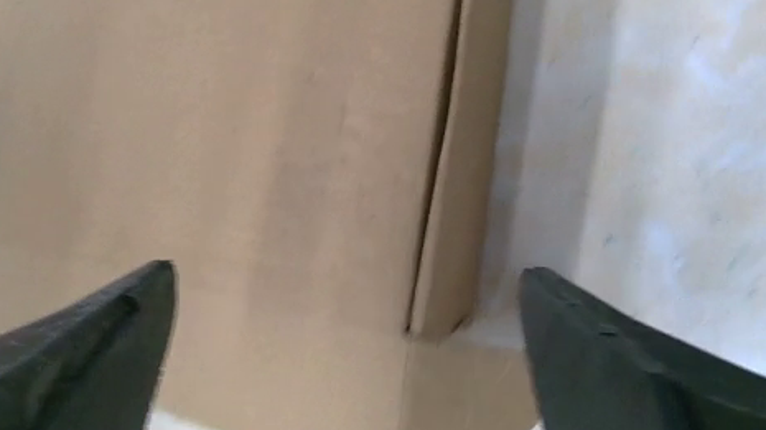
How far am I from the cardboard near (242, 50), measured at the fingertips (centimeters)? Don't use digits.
fourteen centimetres
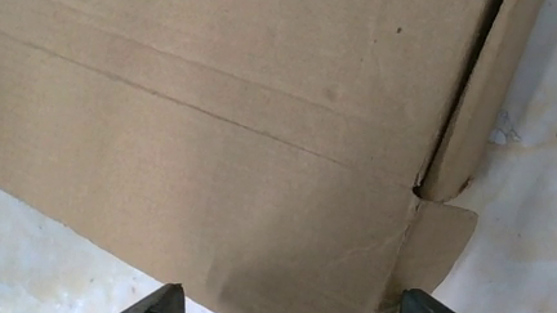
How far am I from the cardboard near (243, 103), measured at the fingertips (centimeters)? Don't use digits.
six centimetres
